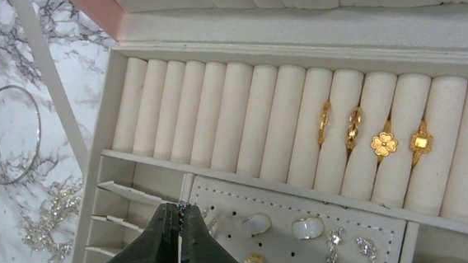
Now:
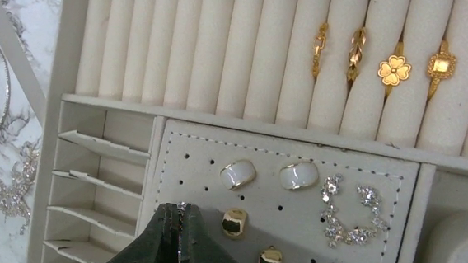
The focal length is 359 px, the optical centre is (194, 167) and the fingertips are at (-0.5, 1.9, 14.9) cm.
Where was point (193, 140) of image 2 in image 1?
[218, 194]
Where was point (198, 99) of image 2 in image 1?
[221, 159]
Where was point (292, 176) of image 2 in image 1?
[303, 228]
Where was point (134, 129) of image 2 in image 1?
[166, 182]
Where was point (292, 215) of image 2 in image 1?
[302, 260]
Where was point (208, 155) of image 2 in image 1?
[231, 207]
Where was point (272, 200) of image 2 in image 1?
[285, 247]
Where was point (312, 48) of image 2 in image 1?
[317, 122]
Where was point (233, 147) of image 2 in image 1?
[252, 201]
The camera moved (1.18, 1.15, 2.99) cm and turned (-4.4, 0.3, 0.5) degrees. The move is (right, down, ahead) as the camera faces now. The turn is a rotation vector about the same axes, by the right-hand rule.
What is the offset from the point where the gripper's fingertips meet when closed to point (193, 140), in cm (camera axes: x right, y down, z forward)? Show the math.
Same point in image 1: (218, 194)
Lens distortion: small
Corrected for the turn = (218, 194) rotated by (4.4, -0.3, -0.5) degrees = (216, 166)
Shift in y = 166 - 140 = 26 px
Pixels from centre = 166 - 167 = -1 px
Depth = (focal length * move down - pixels from centre * move ahead) / shift = (359 * 1.15 - (-1) * 2.99) / 26 = (412.85 - (-2.99)) / 26 = 415.84 / 26 = 16.0 cm
Right of the camera = (x - centre x) * depth / focal length = (193 - 194) * 16.0 / 359 = 0.0 cm
Down from the camera = (y - centre y) * depth / focal length = (140 - 167) * 16.0 / 359 = -1.2 cm
Offset = (right, down, depth) - fingertips = (0.0, -1.2, 16.0) - (-0.5, 1.9, 14.9) = (0.5, -3.1, 1.1) cm
If I closed now, would that point be between the fingertips? no
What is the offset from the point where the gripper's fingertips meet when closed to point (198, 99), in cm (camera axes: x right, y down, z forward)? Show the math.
Same point in image 1: (221, 159)
Lens distortion: small
Corrected for the turn = (221, 159) rotated by (4.4, -0.3, -0.5) degrees = (219, 131)
Shift in y = 131 - 99 = 32 px
Pixels from centre = 131 - 167 = -36 px
Depth = (focal length * move down - pixels from centre * move ahead) / shift = (359 * 1.15 - (-36) * 2.99) / 32 = (412.85 - (-107.64)) / 32 = 520.49 / 32 = 16.3 cm
Right of the camera = (x - centre x) * depth / focal length = (198 - 194) * 16.3 / 359 = 0.2 cm
Down from the camera = (y - centre y) * depth / focal length = (99 - 167) * 16.3 / 359 = -3.1 cm
Offset = (right, down, depth) - fingertips = (0.2, -3.1, 16.3) - (-0.5, 1.9, 14.9) = (0.7, -5.0, 1.4) cm
If I closed now, would that point be between the fingertips? no
